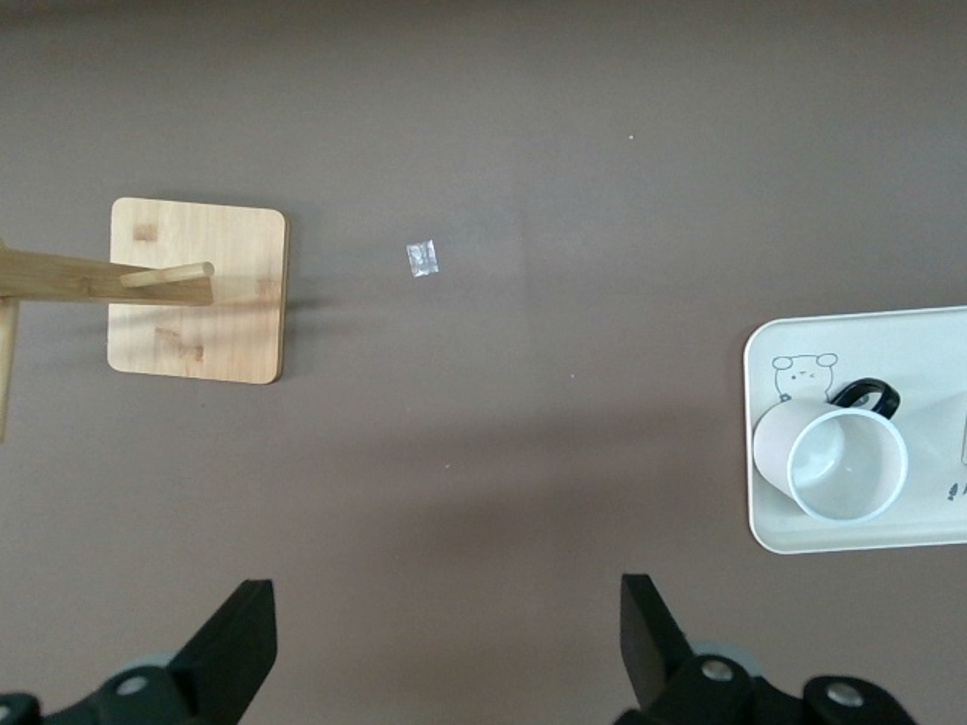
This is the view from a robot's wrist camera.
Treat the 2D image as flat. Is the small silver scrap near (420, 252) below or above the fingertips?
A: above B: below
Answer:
A
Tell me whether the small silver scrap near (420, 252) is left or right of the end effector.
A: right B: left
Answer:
B
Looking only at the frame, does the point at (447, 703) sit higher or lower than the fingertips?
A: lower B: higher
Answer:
A
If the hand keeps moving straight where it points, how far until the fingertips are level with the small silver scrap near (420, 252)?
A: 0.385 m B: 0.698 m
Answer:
A
